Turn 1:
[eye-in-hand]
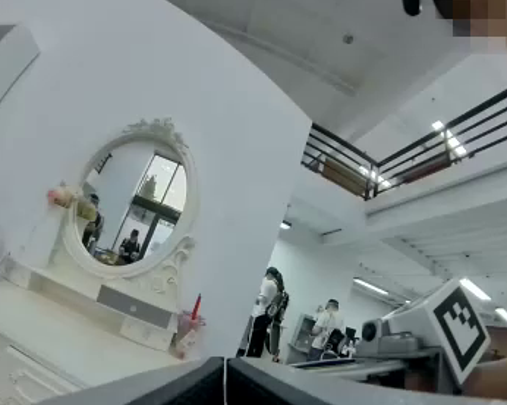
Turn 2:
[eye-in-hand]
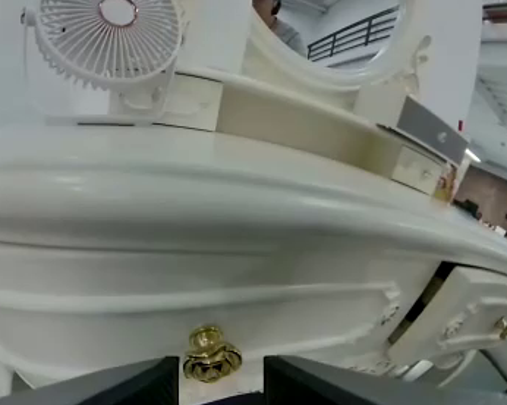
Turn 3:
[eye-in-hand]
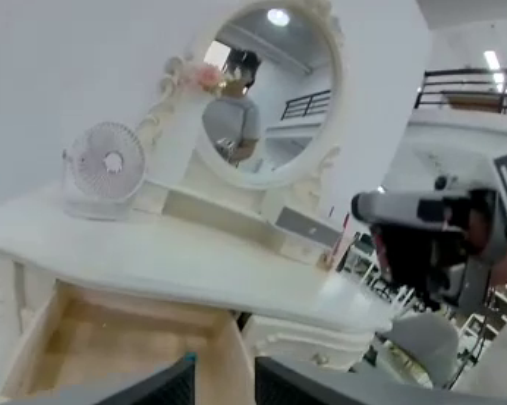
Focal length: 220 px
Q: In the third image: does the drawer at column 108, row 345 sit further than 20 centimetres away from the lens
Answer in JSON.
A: {"value": true}
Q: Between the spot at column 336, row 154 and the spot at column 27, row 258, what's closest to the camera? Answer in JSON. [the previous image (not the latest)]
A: {"value": "spot at column 27, row 258"}
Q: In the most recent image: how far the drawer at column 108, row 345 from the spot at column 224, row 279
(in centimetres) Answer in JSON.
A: {"value_cm": 24.3}
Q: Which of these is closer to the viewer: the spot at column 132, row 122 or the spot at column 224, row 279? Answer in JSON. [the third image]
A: {"value": "spot at column 224, row 279"}
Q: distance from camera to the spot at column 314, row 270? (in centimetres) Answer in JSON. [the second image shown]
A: {"value_cm": 10.8}
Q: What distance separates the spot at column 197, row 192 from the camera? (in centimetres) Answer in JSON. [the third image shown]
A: {"value_cm": 57.4}
